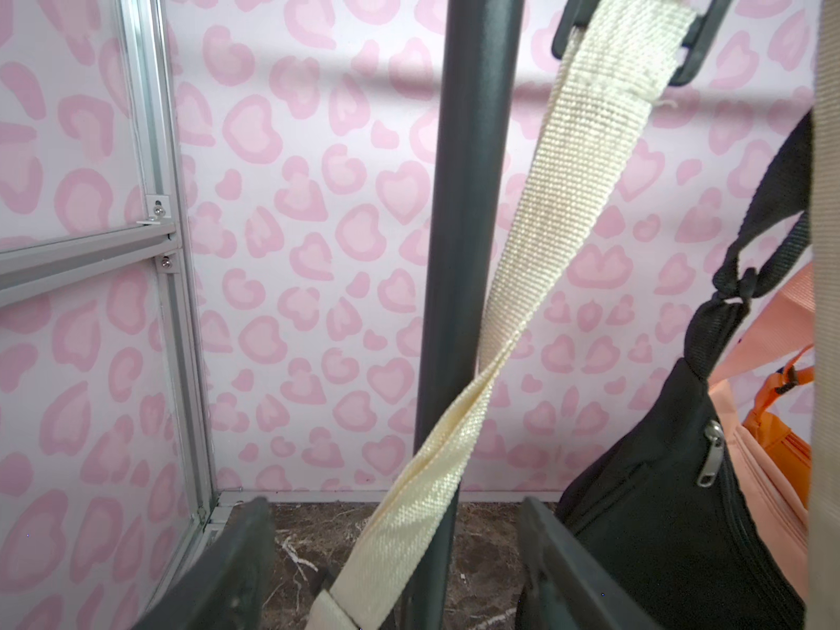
As a diptych made by cutting this image in two, which panel shows the black strap at pixel [717, 324], left or right? right
Hit the black strap at pixel [717, 324] sideways toward the nearest side edge of the frame. Which way is that, left or right? right
Advising a photographer using on-camera flash on two matching objects: which risks being overexposed, the woven strap at pixel [616, 69] or the black strap at pixel [717, 324]? the woven strap
In the camera image, does the woven strap at pixel [616, 69] fail to be on the gripper's right? no
Would the black strap at pixel [717, 324] need a longer hook than the woven strap at pixel [616, 69] to pull it in to the camera? yes
